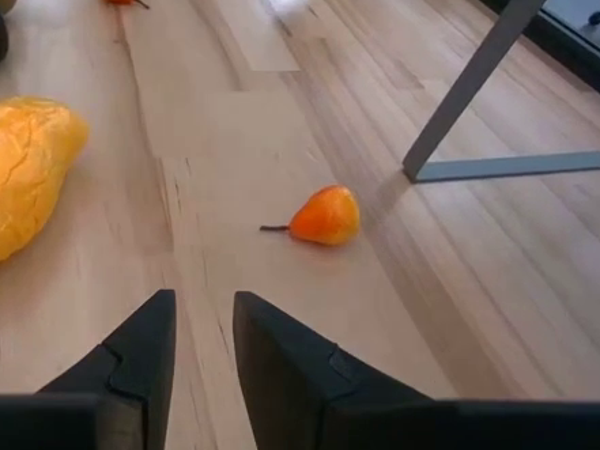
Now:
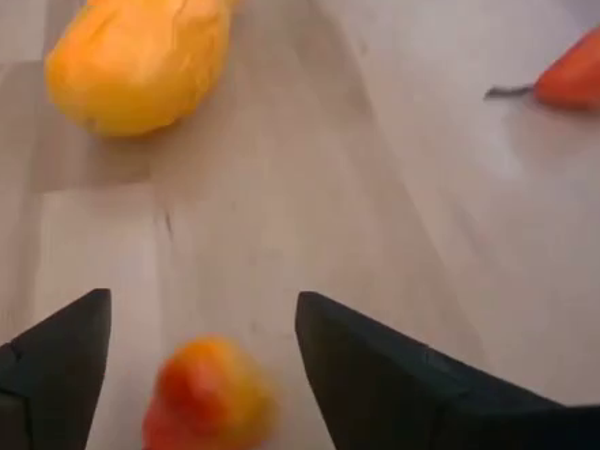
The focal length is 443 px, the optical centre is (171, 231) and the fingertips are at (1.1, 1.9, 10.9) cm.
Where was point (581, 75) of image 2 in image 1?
[317, 221]
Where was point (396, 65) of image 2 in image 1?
[199, 202]
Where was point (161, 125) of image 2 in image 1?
out of view
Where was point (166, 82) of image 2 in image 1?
out of view
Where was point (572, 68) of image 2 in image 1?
[311, 216]
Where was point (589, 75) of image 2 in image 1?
[322, 222]
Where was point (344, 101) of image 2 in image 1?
[154, 234]
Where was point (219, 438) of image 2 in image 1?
out of view
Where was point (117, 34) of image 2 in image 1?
out of view
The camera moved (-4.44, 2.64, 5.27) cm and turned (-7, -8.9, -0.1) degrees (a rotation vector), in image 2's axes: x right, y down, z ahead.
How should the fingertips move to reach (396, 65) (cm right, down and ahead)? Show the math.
Match in image 1: (199, 202)
Lens distortion: small
Corrected for the turn = (199, 202) rotated by (7, 8.9, 0.1) degrees = (271, 146)
Shift in x = 271 - 396 = -125 px
Pixels from centre = 271 - 171 = 100 px
Depth = (focal length * move right - pixels from centre * move ahead) / shift = (443 * (-4.44) - 100 * 5.27) / (-125) = (-1966.92 - 527) / (-125) = -2493.92 / (-125) = 20.0 cm
Right of the camera ≈ 10.3 cm
Down from the camera ≈ -7.6 cm
Offset = (right, down, depth) - fingertips = (10.3, -7.6, 20.0) - (1.1, 1.9, 10.9) = (9.2, -9.5, 9.1) cm
Is that point where the fingertips would close? no
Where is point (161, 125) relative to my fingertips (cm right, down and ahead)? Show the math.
Match in image 1: out of view, so can't triangulate
Depth ≈ 15.4 cm
Right of the camera = (x - centre x) * depth / focal length = (161 - 171) * 15.4 / 443 = -0.3 cm
Down from the camera = (y - centre y) * depth / focal length = (125 - 231) * 15.4 / 443 = -3.7 cm
Offset = (right, down, depth) - fingertips = (-0.3, -3.7, 15.4) - (1.1, 1.9, 10.9) = (-1.4, -5.6, 4.5) cm
Is that point where the fingertips would close? no
